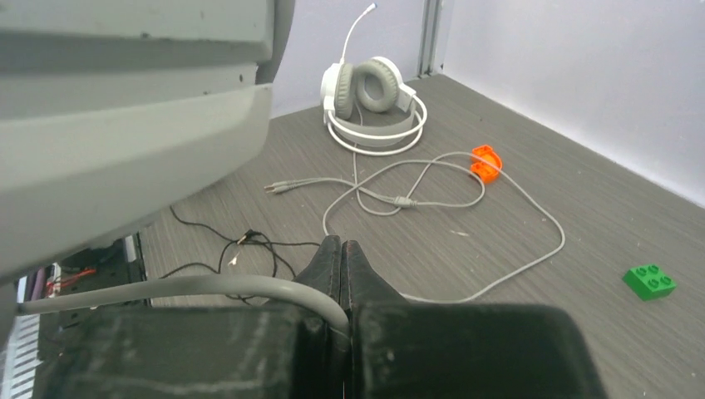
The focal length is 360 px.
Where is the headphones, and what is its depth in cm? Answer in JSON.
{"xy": [368, 83], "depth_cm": 70.5}
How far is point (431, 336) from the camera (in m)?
0.03
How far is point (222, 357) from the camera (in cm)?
3.2
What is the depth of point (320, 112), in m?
0.73
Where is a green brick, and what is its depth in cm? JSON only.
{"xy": [647, 280], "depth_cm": 39.2}
